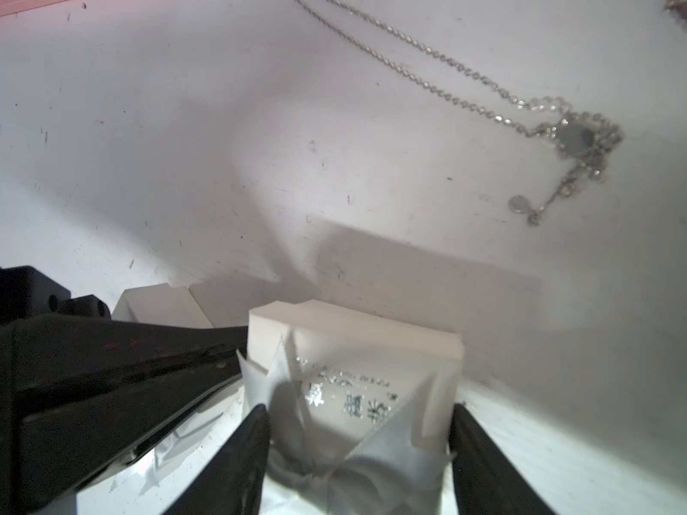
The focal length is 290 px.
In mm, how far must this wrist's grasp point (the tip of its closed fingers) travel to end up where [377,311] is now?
45

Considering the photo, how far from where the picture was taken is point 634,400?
0.299ft

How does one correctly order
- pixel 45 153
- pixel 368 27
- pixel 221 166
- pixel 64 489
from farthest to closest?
pixel 45 153 > pixel 221 166 > pixel 368 27 > pixel 64 489

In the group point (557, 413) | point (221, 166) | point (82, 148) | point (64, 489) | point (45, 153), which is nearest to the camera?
point (64, 489)

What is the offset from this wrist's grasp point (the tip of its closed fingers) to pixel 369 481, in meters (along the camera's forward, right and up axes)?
(-0.009, 0.002, -0.012)

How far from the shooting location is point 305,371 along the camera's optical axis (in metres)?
0.094

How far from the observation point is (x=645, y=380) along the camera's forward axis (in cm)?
8.9

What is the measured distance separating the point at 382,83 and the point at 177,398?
5.47 inches

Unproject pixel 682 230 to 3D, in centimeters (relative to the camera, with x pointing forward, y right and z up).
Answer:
(8.4, 10.5, 0.8)

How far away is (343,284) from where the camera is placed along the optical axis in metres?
0.137

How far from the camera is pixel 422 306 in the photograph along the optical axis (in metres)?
0.121

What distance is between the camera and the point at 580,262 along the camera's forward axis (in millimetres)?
96

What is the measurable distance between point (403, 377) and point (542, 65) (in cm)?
11.1

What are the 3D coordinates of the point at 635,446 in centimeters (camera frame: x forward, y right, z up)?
(9.1, 9.7, -5.8)

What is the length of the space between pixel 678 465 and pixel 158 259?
0.262m

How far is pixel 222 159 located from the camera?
0.555 feet

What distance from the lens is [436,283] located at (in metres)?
0.118

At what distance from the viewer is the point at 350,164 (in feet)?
0.435

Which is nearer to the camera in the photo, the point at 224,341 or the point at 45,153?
the point at 224,341

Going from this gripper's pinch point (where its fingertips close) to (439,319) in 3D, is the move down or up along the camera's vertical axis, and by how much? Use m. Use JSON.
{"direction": "up", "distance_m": 0.026}

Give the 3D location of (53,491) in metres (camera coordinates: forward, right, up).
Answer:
(0.079, -0.075, -0.056)

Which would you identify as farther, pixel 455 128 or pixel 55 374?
pixel 455 128

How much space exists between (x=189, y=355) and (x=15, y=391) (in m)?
0.041

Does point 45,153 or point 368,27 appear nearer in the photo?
point 368,27

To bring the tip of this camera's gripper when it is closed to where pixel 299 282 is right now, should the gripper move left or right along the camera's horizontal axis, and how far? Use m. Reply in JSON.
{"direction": "left", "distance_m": 0.027}

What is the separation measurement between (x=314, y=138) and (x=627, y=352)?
145 mm

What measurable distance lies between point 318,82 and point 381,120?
1.52 inches
